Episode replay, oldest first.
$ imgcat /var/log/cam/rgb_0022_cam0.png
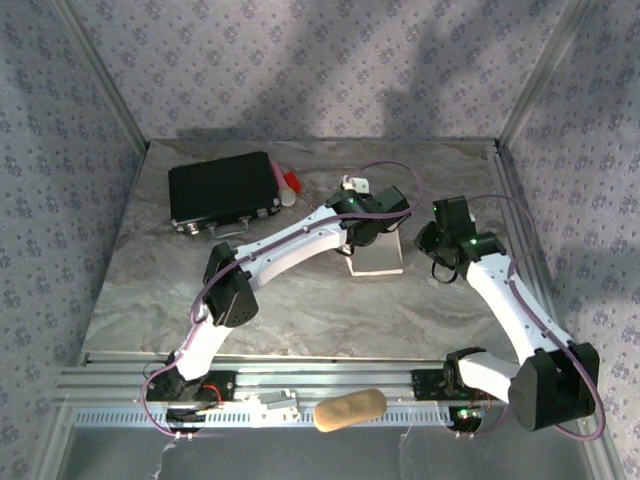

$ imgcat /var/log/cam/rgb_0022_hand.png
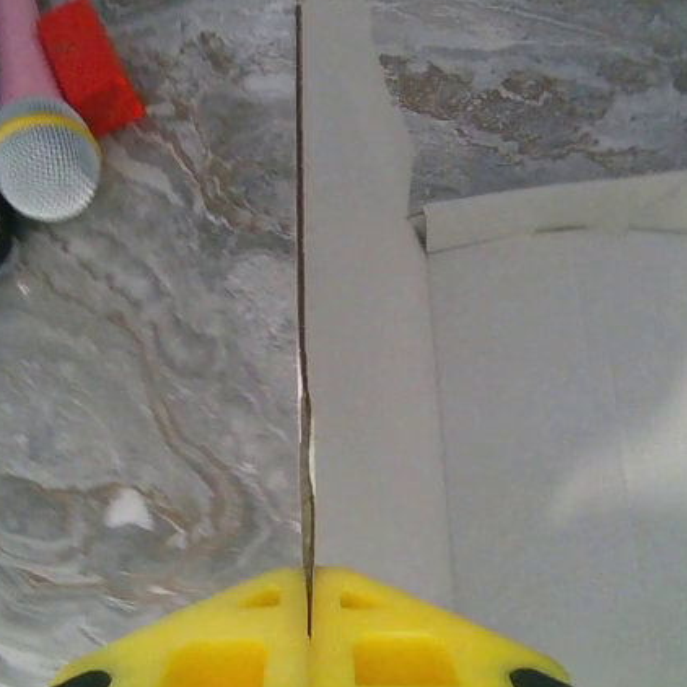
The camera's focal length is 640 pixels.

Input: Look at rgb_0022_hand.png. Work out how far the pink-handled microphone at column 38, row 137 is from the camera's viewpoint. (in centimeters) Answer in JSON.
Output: {"answer_cm": 28.3}
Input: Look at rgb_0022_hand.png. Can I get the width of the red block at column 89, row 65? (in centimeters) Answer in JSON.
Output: {"answer_cm": 3.3}
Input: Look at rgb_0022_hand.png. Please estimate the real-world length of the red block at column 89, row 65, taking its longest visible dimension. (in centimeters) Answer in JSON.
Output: {"answer_cm": 6.8}
